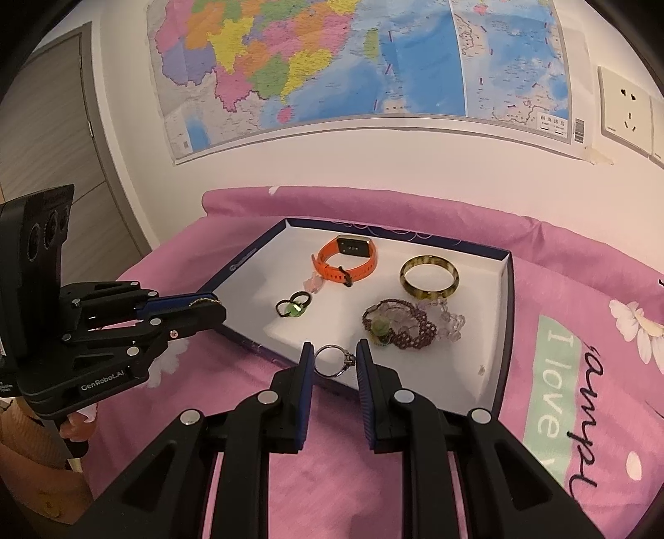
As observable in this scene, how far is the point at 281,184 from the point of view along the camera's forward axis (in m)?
0.451

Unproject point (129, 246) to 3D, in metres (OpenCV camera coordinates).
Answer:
(-1.161, -0.232, 1.090)

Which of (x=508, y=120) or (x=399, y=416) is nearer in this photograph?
(x=399, y=416)

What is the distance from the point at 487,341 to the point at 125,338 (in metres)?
0.254

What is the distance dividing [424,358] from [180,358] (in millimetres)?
238

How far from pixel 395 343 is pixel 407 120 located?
26.7cm

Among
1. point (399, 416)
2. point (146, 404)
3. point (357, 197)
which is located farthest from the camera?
point (357, 197)

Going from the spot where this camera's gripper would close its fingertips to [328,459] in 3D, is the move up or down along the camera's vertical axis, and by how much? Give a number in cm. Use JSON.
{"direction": "down", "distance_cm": 7.9}

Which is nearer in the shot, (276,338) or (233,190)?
(276,338)

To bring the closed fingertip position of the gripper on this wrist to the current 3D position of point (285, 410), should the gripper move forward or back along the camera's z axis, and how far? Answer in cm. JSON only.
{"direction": "back", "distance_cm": 5.2}

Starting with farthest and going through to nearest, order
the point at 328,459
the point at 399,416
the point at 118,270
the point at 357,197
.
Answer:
the point at 118,270, the point at 357,197, the point at 328,459, the point at 399,416

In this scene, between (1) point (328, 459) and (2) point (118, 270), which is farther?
(2) point (118, 270)

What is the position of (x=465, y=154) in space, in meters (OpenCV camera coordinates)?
(0.161, -0.162, 0.250)

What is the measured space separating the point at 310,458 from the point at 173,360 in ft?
0.591

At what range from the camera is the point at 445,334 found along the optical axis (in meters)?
0.190

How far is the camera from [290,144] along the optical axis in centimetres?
38.0

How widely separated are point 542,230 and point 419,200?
0.561ft

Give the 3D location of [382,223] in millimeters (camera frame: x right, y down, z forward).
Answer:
(70, -92, 354)

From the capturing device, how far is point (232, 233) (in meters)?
0.415

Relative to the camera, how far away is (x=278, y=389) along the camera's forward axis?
0.089m

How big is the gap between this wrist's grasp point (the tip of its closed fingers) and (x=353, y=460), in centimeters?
7.9

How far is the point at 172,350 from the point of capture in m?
0.238

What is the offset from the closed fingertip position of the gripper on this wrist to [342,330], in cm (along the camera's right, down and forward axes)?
(0.7, 0.2, 9.5)

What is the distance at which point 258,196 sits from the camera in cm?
46.8

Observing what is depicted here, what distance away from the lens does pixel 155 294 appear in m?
0.146

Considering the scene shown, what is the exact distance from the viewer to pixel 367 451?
0.142 m

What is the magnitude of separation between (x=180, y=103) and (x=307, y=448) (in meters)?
0.750
